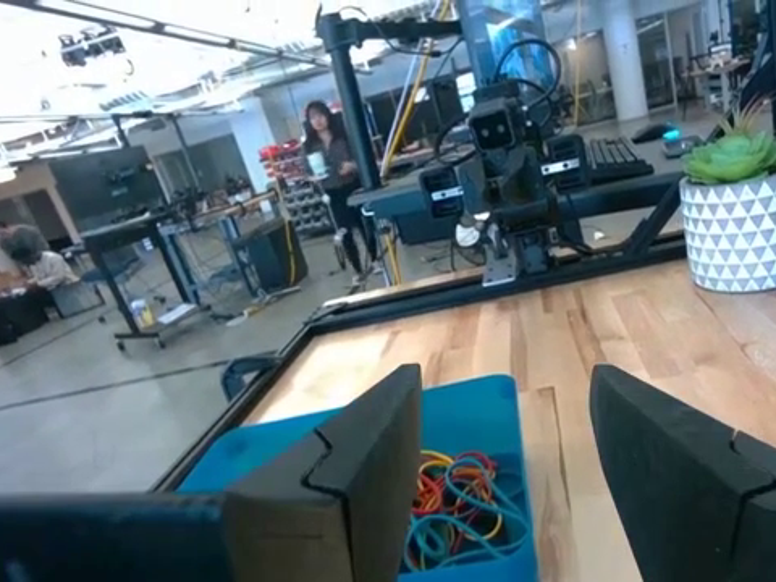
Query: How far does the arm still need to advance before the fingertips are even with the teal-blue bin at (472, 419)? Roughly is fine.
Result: Approx. 27cm.
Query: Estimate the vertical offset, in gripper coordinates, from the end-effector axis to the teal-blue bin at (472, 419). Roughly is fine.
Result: 18cm down.
